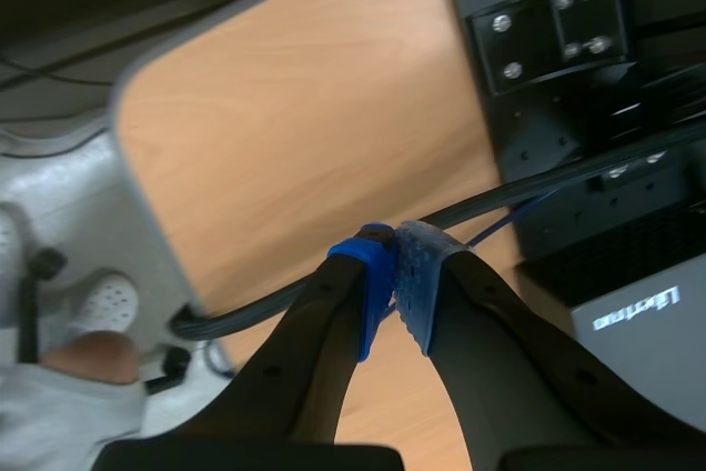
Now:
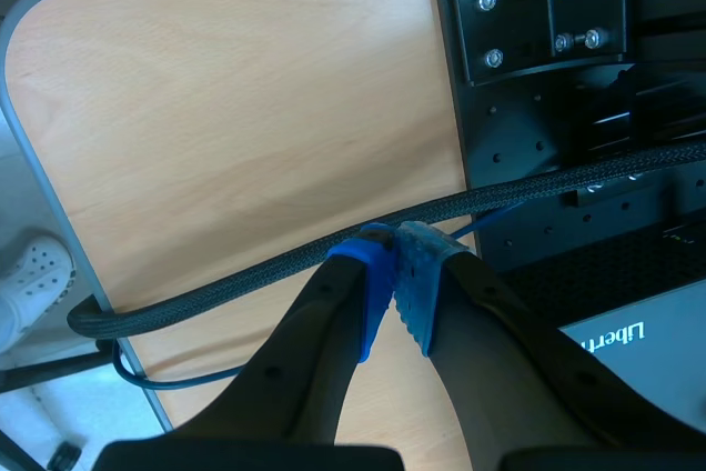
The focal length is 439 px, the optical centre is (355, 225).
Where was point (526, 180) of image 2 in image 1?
[553, 171]
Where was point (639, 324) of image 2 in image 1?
[672, 290]
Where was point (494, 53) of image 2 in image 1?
[513, 66]
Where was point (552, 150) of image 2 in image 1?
[574, 144]
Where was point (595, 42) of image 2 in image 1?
[599, 48]
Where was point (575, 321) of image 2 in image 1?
[611, 291]
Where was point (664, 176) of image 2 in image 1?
[684, 156]
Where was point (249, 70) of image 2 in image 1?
[306, 104]
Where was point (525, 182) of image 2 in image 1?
[552, 173]
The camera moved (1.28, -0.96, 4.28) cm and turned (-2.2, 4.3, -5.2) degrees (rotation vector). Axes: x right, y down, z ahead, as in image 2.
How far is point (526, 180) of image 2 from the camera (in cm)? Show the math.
Same point in image 1: (553, 171)
Lens distortion: small
With the camera's turn undone = (553, 171) rotated by (2.2, -4.3, 5.2) degrees = (520, 172)
Disparity in y = 172 − 180 = -8 px, too small to triangulate
Estimated depth ≈ 24.2 cm
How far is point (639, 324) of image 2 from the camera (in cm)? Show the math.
Same point in image 1: (672, 290)
Lens distortion: small
With the camera's turn undone = (672, 290) rotated by (2.2, -4.3, 5.2) degrees = (617, 296)
Disparity in y = 296 − 324 = -28 px
Pixels from centre = 296 − 225 = 71 px
Depth = (focal length × move down − pixels from centre × move ahead) / disparity = (439 × (-0.96) − 71 × 4.28) / (-28) = (-421.44 − 303.88) / (-28) = -725.32 / (-28) = 25.9 cm
